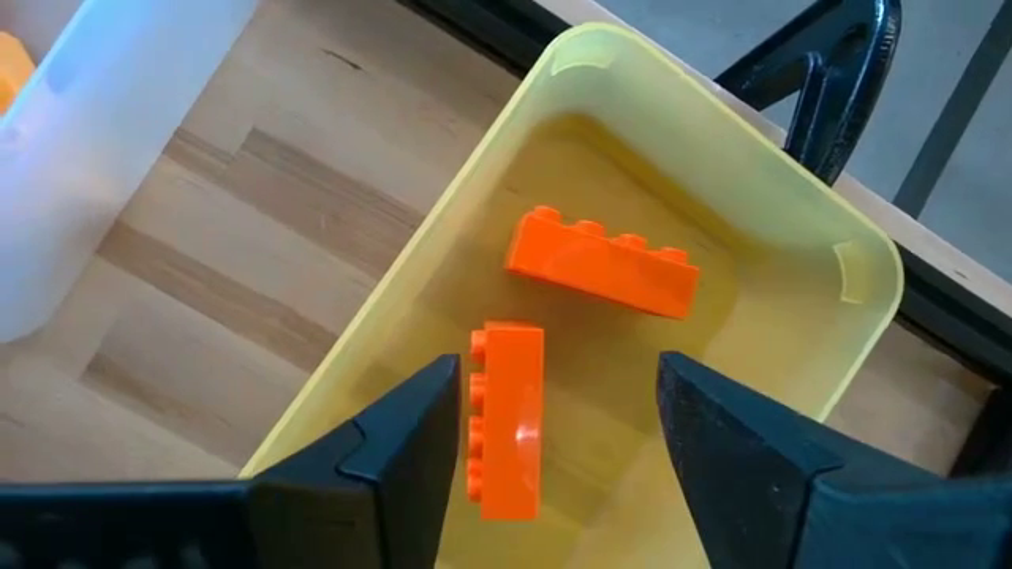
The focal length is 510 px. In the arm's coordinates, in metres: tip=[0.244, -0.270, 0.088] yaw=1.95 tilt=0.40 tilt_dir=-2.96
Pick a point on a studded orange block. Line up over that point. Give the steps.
Studded orange block: pixel (508, 345)
Spot straight below the gripper: (533, 349)
Error right in the picture ≈ -0.008 m
Error up in the picture ≈ 0.001 m
Picture right, in the arm's axes = (cos(yaw), sin(yaw)) = (cos(1.95), sin(1.95)) = (-0.370, 0.929)
Picture up, in the arm's axes = (-sin(yaw), cos(yaw)) = (-0.929, -0.370)
Move = error right · picture right + error up · picture up = -0.008 · (-0.370, 0.929) + 0.001 · (-0.929, -0.370) = (0.002, -0.008) m
Target = tip + move = (0.244, -0.270) + (0.002, -0.008) = (0.246, -0.278) m
Distance to move = √(0.002² + (-0.008)²) = 0.008 m
Lined up before moving (within 0.02 m)? 0.008 < 0.02, so yes
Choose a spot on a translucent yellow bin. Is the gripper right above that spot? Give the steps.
Translucent yellow bin: pixel (617, 144)
Spot straight below the gripper: (533, 349)
Error right in the picture ≈ 0.036 m
Error up in the picture ≈ 0.077 m
Picture right, in the arm's axes = (cos(yaw), sin(yaw)) = (cos(1.95), sin(1.95)) = (-0.370, 0.929)
Picture up, in the arm's axes = (-sin(yaw), cos(yaw)) = (-0.929, -0.370)
Move = error right · picture right + error up · picture up = 0.036 · (-0.370, 0.929) + 0.077 · (-0.929, -0.370) = (-0.085, 0.005) m
Target = tip + move = (0.244, -0.270) + (-0.085, 0.005) = (0.159, -0.265) m
Distance to move = √((-0.085)² + 0.005²) = 0.085 m
Lined up (within 0.02 m)? 0.085 ≥ 0.02, so no
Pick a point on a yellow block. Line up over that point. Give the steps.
Yellow block: pixel (16, 62)
Spot straight below the gripper: (533, 349)
Error right in the picture ≈ -0.178 m
Error up in the picture ≈ 0.099 m
Picture right, in the arm's axes = (cos(yaw), sin(yaw)) = (cos(1.95), sin(1.95)) = (-0.370, 0.929)
Picture up, in the arm's axes = (-sin(yaw), cos(yaw)) = (-0.929, -0.370)
Move = error right · picture right + error up · picture up = -0.178 · (-0.370, 0.929) + 0.099 · (-0.929, -0.370) = (-0.026, -0.202) m
Target = tip + move = (0.244, -0.270) + (-0.026, -0.202) = (0.218, -0.472) m
Distance to move = √((-0.026)² + (-0.202)²) = 0.204 m
Lined up before moving (within 0.02 m)? 0.204 ≥ 0.02, so no
